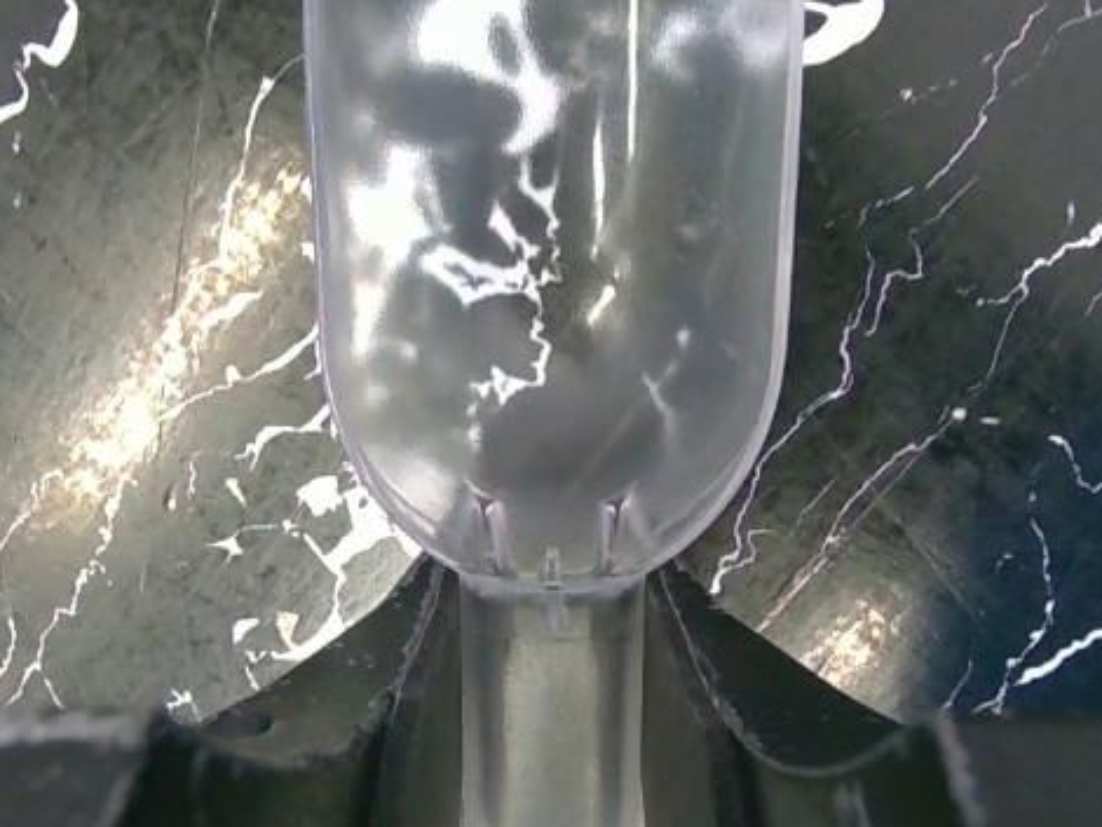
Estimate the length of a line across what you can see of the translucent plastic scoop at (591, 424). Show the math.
Real size ~ 6.0 cm
Endpoints: (338, 424), (767, 424)
Apparent size = 767 - 338 = 429 px
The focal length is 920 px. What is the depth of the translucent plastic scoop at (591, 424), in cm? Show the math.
Distance from the camera = focal length * real size / apparent size = 920 * 6.0 / 429 = 12.9 cm
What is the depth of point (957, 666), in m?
0.165
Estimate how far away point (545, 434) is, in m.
0.120
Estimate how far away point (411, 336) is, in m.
0.120
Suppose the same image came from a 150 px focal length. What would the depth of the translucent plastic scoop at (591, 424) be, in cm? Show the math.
Distance from the camera = focal length * real size / apparent size = 150 * 6.0 / 429 = 2.1 cm
